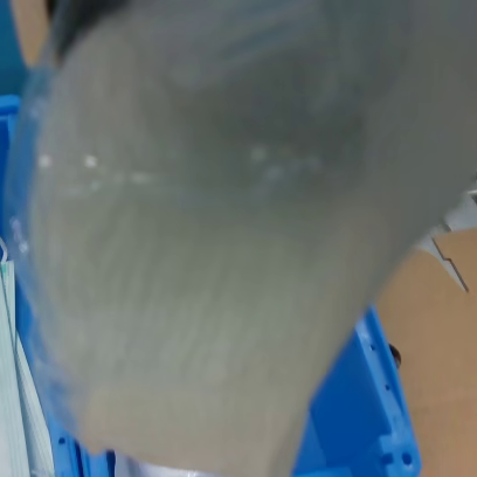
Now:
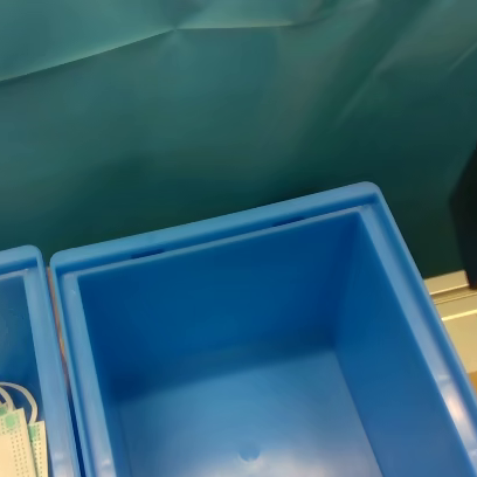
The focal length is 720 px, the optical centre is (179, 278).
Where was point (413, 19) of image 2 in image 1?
out of view
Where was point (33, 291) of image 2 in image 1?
[15, 133]
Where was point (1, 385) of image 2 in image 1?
out of view
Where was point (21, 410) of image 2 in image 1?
out of view
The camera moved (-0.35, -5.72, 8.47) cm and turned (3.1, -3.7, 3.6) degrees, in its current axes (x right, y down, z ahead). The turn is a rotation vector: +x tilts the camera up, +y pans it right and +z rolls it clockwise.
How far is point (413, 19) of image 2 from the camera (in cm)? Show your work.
In image 1: out of view, so can't triangulate
Depth ≈ 46.1 cm
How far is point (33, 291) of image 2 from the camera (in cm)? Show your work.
In image 1: (15, 133)
Lens distortion: small
Corrected for the turn = (15, 133) rotated by (-3.1, 3.7, -3.6) degrees = (57, 184)
Shift in y = 184 - 291 = -107 px
Pixels from centre = 184 - 278 = -94 px
Depth = (focal length * move down - pixels from centre * move ahead) / shift = (720 * (-5.72) - (-94) * 8.47) / (-107) = (-4118.4 - (-796.18)) / (-107) = -3322.22 / (-107) = 31.0 cm
